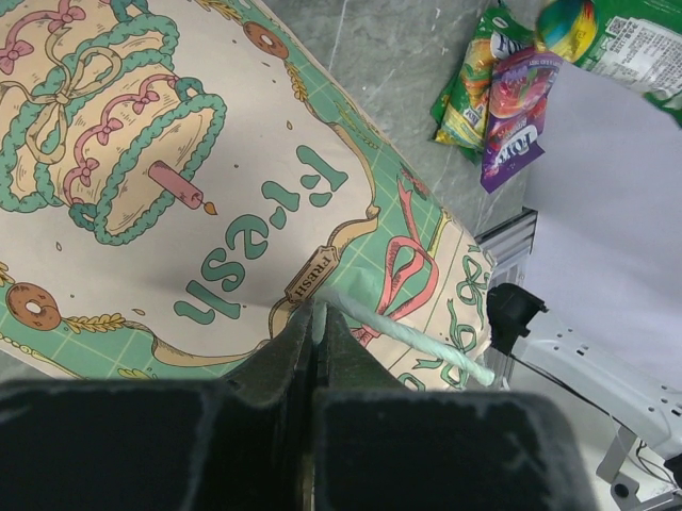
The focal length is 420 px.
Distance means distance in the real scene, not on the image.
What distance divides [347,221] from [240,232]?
4.2cm

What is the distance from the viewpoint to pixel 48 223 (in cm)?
15.6

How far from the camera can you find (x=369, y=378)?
81 mm

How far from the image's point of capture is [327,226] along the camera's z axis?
0.541 feet

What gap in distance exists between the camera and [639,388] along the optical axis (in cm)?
45.1

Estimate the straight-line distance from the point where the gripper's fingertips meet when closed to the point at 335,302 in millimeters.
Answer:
15

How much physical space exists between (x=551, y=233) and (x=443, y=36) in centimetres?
46.1

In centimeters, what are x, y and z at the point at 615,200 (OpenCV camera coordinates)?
(44.7, -9.5, 67.1)

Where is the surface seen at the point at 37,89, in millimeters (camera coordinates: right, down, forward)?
(-109, -61, 149)

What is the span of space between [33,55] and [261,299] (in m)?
0.121

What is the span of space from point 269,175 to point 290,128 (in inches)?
0.87

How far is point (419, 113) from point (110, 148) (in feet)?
1.305

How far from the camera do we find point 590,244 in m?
0.727

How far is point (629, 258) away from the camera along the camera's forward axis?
2.252 ft

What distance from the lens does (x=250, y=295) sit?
166 mm

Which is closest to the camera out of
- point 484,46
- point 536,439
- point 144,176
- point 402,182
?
point 536,439

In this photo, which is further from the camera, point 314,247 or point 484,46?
point 484,46

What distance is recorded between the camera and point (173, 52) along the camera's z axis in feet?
0.531

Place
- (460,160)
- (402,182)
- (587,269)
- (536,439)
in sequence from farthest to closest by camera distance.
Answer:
(587,269)
(460,160)
(402,182)
(536,439)

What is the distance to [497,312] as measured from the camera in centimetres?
53.2

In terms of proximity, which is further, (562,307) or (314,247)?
(562,307)

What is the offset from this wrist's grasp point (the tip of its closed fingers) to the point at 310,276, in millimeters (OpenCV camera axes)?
(-13, -12, 15)

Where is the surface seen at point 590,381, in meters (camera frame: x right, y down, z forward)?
(0.284, 0.139, 0.468)

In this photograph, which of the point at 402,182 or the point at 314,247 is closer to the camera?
the point at 314,247

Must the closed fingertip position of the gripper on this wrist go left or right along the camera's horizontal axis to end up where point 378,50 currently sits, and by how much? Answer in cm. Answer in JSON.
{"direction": "right", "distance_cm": 3.8}

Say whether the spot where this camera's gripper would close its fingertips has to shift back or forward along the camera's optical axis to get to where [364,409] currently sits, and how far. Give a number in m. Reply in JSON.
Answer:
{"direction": "back", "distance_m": 0.115}

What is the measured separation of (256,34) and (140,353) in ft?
0.476
